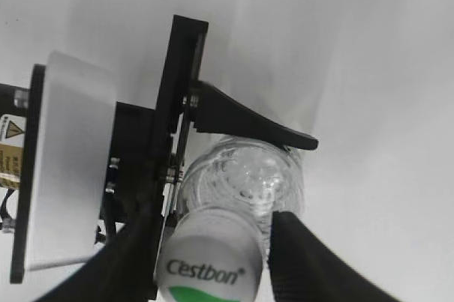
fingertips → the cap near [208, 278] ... 1.6 cm
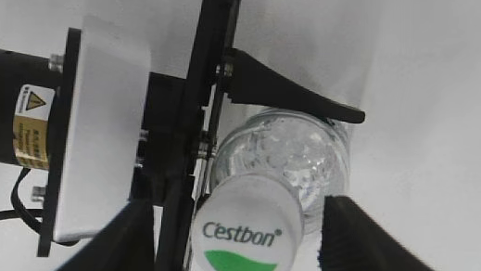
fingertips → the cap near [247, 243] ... 1.0 cm
